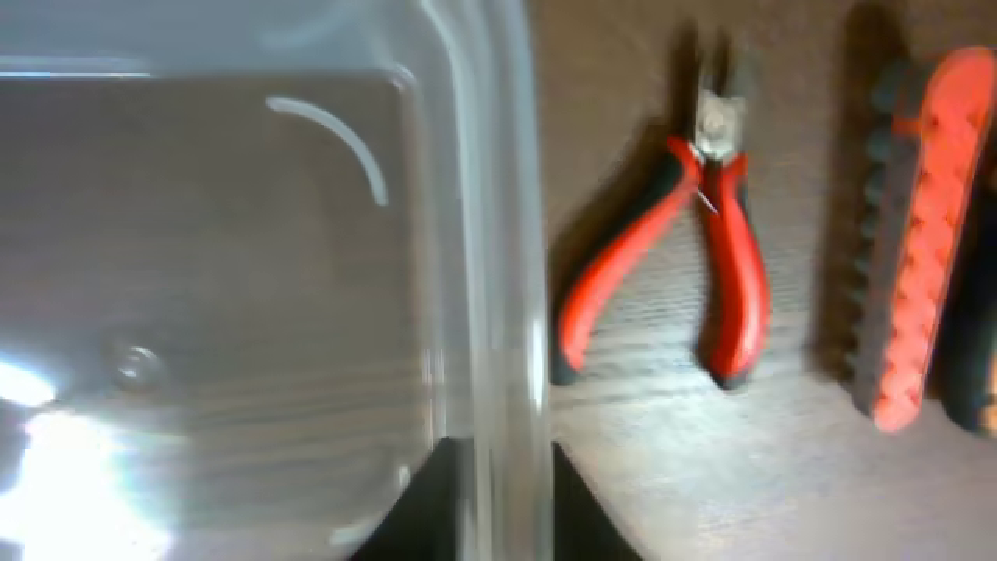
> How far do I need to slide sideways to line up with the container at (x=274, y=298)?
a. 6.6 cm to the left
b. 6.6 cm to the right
a
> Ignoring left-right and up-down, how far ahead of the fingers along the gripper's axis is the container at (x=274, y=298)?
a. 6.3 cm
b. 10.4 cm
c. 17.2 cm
a
